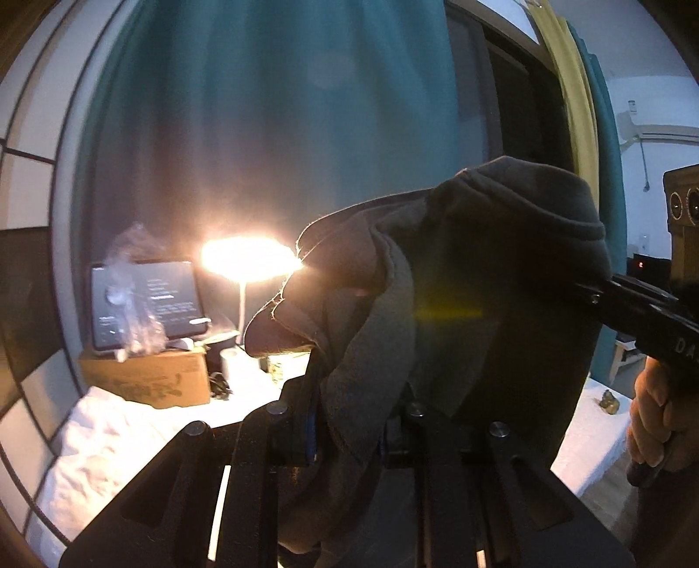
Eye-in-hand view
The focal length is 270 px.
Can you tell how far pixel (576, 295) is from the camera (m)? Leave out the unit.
0.093
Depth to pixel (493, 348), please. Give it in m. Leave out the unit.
0.108
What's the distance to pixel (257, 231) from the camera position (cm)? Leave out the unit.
52.0
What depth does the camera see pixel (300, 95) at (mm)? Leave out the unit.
453
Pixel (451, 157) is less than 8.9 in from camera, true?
No.
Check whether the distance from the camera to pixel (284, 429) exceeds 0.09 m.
No.
